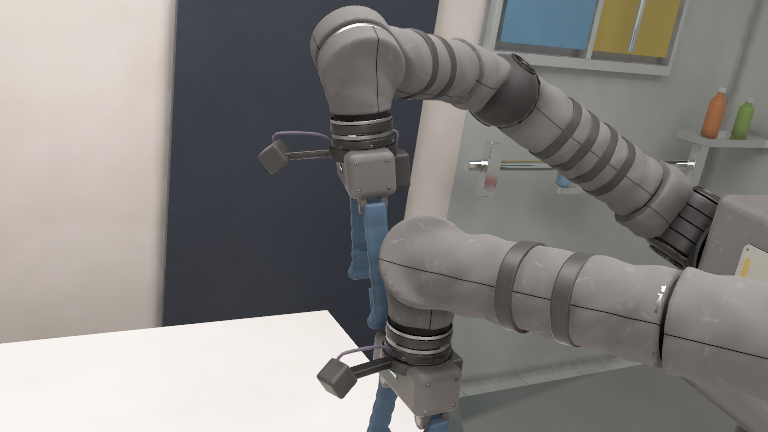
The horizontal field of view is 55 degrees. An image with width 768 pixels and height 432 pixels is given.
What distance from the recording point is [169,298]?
2141 mm

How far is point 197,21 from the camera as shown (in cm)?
189.4

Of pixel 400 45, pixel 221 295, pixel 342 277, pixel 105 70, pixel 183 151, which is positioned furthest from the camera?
pixel 342 277

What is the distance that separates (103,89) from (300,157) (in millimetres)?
1336

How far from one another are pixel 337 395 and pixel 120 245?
158.0 centimetres

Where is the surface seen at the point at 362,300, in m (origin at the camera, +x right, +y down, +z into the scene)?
(-0.073, 0.286, 2.467)

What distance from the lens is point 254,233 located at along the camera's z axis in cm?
219.1

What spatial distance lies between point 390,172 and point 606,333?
0.27m

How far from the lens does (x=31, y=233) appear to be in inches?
76.20

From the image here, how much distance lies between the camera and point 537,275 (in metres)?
0.57

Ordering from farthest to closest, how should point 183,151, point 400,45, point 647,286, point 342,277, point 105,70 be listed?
1. point 342,277
2. point 183,151
3. point 105,70
4. point 400,45
5. point 647,286

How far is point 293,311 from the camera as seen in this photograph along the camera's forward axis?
7.730 ft

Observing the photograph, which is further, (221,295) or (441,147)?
(441,147)

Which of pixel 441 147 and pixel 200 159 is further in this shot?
pixel 441 147

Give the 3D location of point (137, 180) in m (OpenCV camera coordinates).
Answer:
(-0.679, -0.098, 2.013)

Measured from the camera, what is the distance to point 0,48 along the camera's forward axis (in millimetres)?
1748

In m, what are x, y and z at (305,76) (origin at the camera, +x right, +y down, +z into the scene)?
(-0.224, -0.398, 2.084)

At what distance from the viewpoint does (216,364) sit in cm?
117.7

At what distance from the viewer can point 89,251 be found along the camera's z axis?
2.02m

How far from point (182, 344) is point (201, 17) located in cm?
100.4

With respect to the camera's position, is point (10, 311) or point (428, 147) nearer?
point (10, 311)

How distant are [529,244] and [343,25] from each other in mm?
276

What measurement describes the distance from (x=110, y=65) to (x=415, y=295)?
1.50 m
